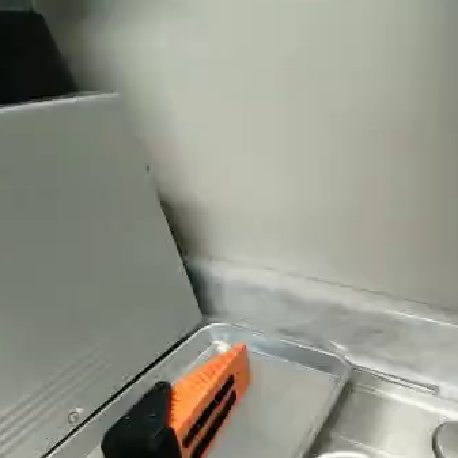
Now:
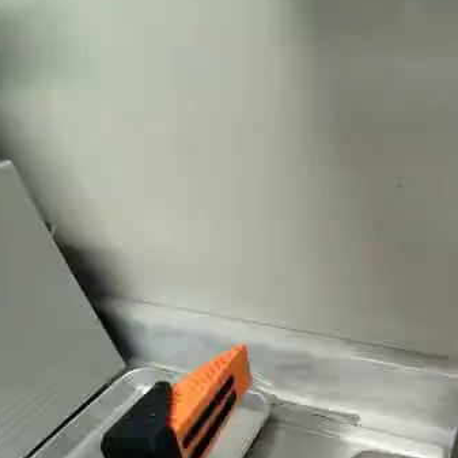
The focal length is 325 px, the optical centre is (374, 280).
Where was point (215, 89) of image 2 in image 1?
[334, 23]
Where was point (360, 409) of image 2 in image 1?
[443, 379]
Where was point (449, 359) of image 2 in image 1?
out of view
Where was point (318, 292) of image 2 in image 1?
[410, 253]
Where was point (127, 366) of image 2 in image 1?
[203, 322]
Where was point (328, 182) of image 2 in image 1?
[443, 127]
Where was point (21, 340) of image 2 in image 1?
[119, 282]
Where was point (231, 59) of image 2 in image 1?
out of view
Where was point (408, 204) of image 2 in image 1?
out of view
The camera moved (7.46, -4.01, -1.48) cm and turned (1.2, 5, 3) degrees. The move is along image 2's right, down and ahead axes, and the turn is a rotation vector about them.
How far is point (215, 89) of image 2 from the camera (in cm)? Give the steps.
Same point in image 1: (334, 23)
Lens distortion: too large to triangulate
Estimated depth ~ 29.3 cm
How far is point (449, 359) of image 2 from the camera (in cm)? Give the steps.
Same point in image 1: out of view, so can't triangulate
Estimated depth ~ 39.7 cm
